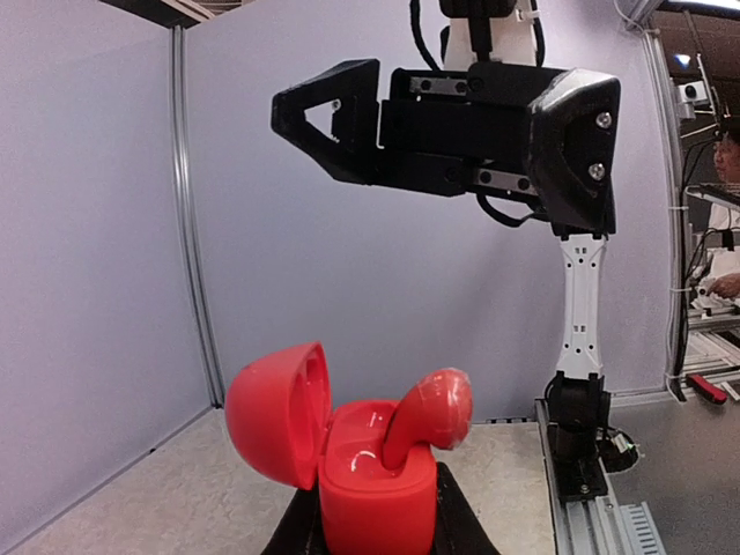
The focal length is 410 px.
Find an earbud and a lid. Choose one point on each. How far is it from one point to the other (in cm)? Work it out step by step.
Earbud: pixel (433, 415), depth ≈ 6.8 cm
Lid: pixel (279, 399), depth ≈ 7.0 cm
Gap in the image plane ≈ 2.7 cm
Depth gap = 7.0 - 6.8 = 0.2 cm
Total distance = √(gap in the image plane² + depth gap²) = √(2.7² + 0.2²) = 2.7 cm
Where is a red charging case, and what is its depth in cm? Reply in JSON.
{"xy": [286, 433], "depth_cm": 6.7}
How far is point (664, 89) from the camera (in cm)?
56.3
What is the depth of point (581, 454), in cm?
50.2
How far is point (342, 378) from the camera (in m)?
0.853
